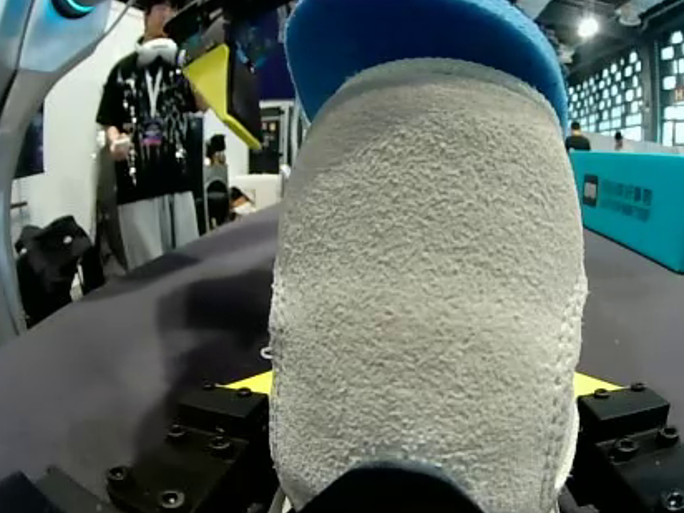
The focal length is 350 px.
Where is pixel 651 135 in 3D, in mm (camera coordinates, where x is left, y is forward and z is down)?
(-5369, 4099, -2178)

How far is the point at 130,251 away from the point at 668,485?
1617 millimetres

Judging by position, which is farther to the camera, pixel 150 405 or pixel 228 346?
pixel 228 346

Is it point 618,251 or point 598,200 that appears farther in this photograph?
point 598,200

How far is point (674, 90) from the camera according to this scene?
334.9 centimetres

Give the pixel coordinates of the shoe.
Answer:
(425,279)

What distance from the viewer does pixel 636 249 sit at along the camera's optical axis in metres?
0.348

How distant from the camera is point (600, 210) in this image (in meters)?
0.449

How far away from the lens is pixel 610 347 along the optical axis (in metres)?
0.169

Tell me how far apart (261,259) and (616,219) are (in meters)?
0.499

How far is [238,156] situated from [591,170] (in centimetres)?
460.2

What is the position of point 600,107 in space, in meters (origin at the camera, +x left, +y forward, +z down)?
(-5.016, 5.104, -3.042)

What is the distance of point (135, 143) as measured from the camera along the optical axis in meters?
1.187

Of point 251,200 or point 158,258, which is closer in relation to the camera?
point 158,258

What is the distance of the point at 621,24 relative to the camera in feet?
12.641

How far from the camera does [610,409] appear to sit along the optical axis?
61 millimetres

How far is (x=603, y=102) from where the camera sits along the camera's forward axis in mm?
4997

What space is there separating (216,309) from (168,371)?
87 millimetres
